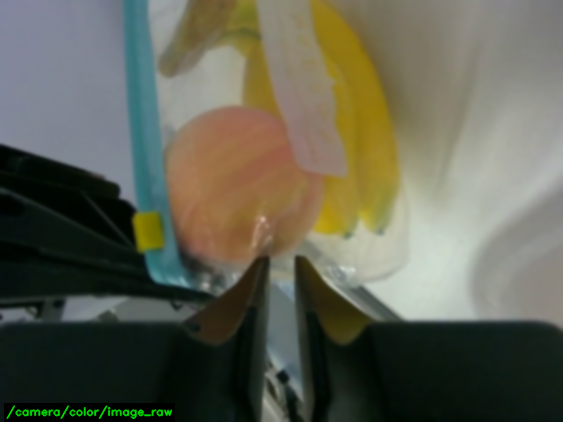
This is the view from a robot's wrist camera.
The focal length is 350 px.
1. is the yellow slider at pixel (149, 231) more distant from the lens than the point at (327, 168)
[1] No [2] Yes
1
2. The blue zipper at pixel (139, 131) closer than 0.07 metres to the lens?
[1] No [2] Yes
1
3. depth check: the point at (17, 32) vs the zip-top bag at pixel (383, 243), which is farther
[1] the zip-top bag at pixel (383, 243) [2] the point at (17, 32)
2
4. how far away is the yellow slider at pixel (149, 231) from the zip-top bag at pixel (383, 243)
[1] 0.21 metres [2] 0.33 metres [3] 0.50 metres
1
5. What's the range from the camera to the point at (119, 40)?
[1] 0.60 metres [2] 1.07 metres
1
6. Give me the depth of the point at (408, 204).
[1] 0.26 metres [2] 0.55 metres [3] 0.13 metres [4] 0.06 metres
1
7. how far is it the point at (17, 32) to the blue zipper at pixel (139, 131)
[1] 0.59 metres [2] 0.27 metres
1
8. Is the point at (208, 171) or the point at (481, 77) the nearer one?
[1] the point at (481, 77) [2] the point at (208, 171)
2
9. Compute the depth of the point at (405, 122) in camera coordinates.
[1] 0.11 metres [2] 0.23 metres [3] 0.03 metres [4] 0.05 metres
2
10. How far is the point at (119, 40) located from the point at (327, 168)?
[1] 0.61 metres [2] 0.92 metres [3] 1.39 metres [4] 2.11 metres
1
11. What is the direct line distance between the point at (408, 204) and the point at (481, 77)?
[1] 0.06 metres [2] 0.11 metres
2
